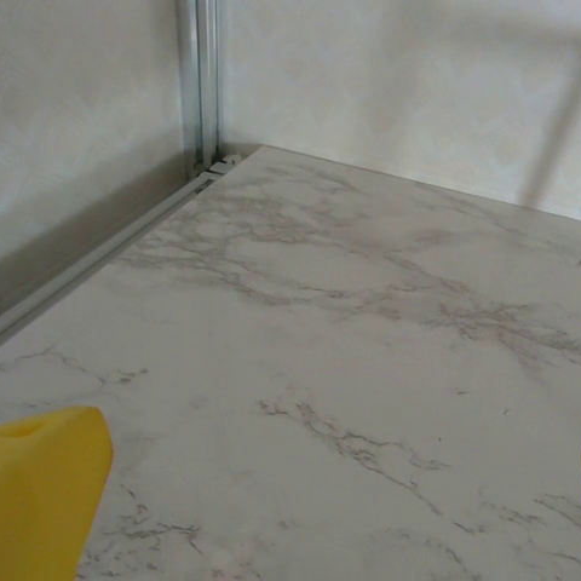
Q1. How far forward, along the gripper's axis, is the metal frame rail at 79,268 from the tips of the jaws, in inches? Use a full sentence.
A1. Depth-wise, along the approach, the metal frame rail at 79,268 lies in front of the fingers by 8.9 inches.

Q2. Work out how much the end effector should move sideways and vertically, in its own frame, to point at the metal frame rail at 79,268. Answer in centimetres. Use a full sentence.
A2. Aligning the claw with the metal frame rail at 79,268 in the gripper frame takes 19.2 centimetres left and 8.0 centimetres down.

